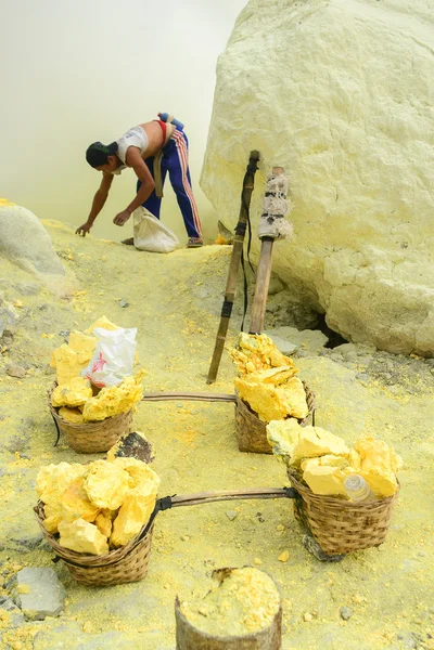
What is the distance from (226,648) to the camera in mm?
1099

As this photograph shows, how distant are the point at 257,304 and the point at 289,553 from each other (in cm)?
139

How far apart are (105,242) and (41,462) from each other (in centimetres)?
268

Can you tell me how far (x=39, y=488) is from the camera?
1706 millimetres

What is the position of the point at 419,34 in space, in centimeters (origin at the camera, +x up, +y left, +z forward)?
(166, -116, 321)

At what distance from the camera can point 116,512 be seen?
1.69 meters

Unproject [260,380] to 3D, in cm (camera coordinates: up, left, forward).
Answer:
(-24, -19, 240)

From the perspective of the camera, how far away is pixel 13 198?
5.62 meters

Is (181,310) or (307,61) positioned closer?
(307,61)

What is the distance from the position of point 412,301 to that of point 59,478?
218 centimetres

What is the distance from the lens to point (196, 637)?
1.11 metres

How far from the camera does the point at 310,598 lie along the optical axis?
1.67 meters

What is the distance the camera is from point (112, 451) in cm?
196

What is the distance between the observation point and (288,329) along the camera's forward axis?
11.9 ft

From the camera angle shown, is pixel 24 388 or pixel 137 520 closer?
pixel 137 520

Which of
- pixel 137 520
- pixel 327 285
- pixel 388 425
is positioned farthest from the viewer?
pixel 327 285

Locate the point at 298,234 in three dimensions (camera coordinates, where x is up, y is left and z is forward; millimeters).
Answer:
(529, -479, 3287)

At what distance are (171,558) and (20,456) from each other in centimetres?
96

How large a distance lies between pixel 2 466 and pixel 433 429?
6.41ft

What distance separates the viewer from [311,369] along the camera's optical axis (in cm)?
309

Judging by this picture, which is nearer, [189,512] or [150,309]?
[189,512]

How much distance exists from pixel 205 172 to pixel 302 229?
859mm

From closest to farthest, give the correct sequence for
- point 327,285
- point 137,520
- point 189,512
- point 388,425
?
point 137,520 < point 189,512 < point 388,425 < point 327,285
